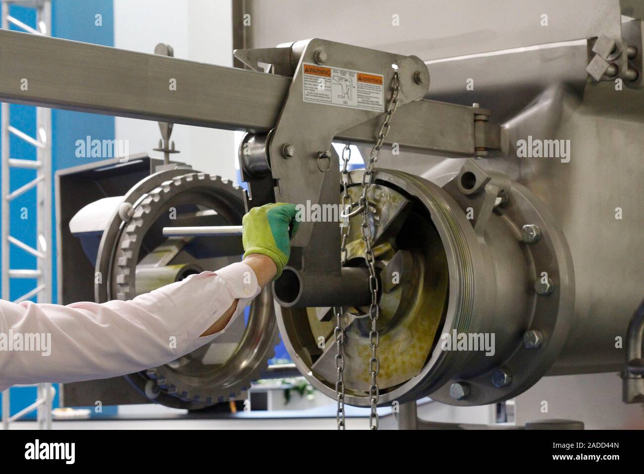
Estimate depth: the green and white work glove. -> About 1.73 meters.
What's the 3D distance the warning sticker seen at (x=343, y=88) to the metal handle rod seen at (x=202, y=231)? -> About 0.34 meters.
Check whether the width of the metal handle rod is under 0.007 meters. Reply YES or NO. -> NO.
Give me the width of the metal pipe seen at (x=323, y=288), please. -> About 0.05 meters.
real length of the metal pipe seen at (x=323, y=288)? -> About 0.15 meters.
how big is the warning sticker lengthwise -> About 0.13 meters.
